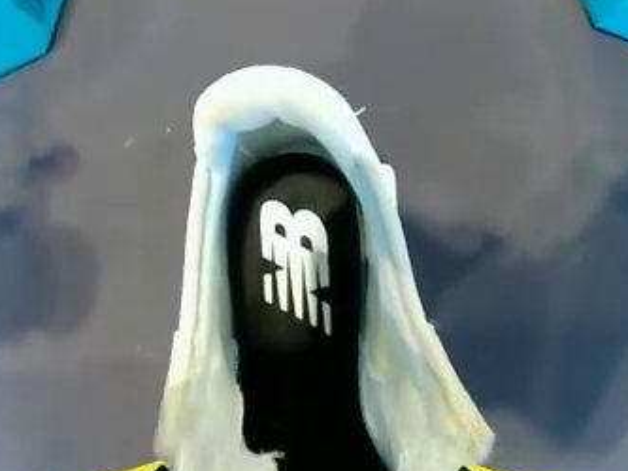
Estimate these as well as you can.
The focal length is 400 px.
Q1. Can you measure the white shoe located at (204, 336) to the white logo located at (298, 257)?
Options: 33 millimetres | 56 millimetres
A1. 56 millimetres

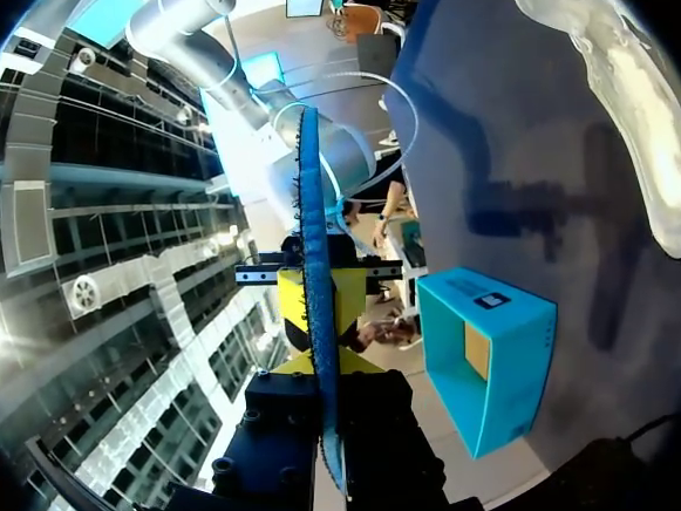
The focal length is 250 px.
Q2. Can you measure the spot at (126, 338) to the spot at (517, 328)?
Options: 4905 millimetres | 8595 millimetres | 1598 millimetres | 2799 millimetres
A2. 4905 millimetres

